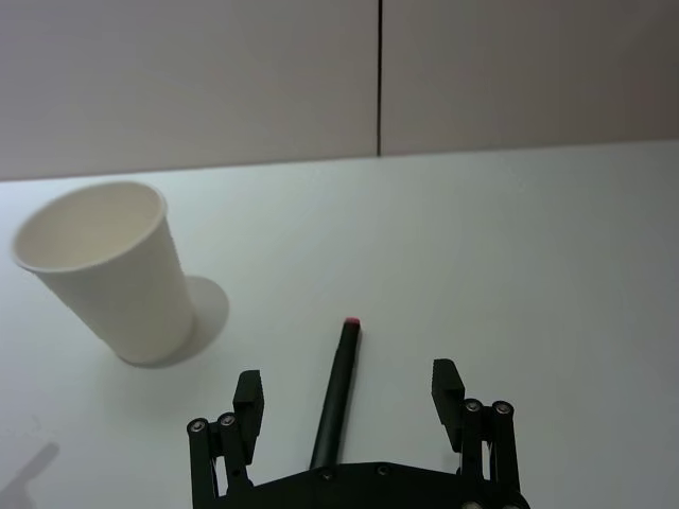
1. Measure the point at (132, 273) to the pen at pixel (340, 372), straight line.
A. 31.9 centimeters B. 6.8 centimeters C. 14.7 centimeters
C. 14.7 centimeters
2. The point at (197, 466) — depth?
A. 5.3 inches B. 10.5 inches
A. 5.3 inches
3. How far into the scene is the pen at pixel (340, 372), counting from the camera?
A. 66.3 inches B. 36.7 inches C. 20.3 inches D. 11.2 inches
D. 11.2 inches
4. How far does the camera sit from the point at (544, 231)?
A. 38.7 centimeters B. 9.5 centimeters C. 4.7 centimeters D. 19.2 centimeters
A. 38.7 centimeters
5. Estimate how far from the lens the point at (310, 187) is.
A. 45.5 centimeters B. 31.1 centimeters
A. 45.5 centimeters
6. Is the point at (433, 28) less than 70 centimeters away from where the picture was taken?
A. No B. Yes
B. Yes
